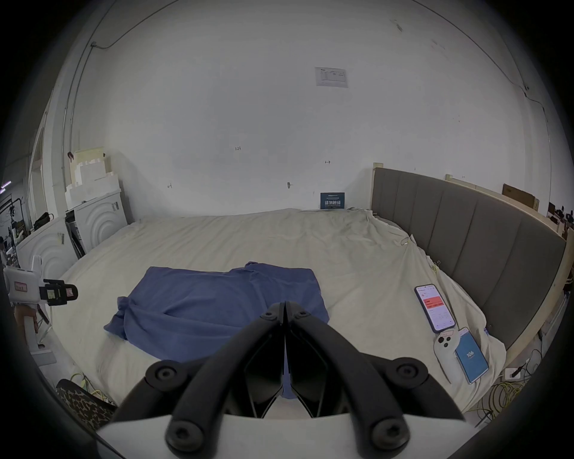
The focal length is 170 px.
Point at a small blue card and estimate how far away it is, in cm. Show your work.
Location: (329, 200)
Opposite edges: (320, 201), (344, 200)
Size in the image = sqrt((344 - 320)**2 + (201 - 200)**2) = 24 px
Actual size ~ 17.7 cm
Distance = focal length * actual size / size in the image = 170 * 17.7 / 24 = 125.4 cm
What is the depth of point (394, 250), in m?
0.574
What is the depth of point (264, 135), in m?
1.022
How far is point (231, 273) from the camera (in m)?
0.518
